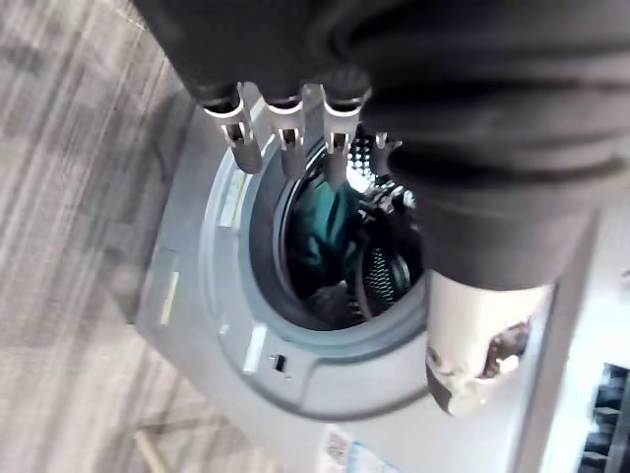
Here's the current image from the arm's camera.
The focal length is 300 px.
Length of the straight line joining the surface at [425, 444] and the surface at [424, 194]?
198 mm
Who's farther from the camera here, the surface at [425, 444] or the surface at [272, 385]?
the surface at [272, 385]
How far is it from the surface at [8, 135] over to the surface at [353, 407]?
592 mm
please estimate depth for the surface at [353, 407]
237 mm
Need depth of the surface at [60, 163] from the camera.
467 mm
